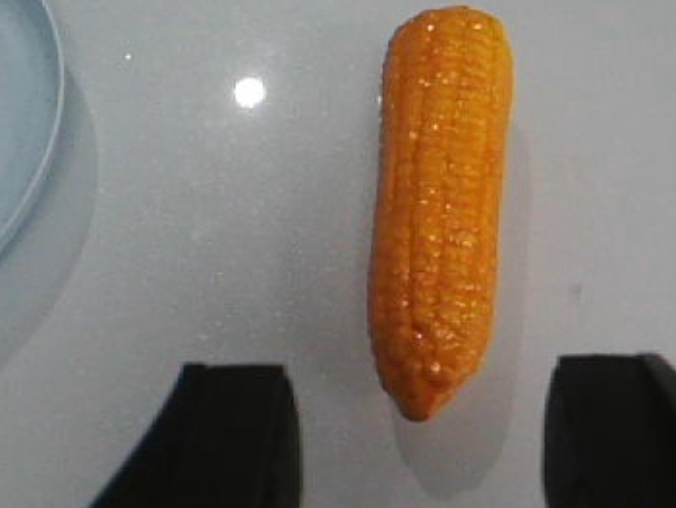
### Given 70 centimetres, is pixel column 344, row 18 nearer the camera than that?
Yes

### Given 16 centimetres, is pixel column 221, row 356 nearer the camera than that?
No

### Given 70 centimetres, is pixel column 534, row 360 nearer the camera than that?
Yes

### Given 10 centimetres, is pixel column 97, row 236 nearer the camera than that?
No

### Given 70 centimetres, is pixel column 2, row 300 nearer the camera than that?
Yes

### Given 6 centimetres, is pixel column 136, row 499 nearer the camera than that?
No

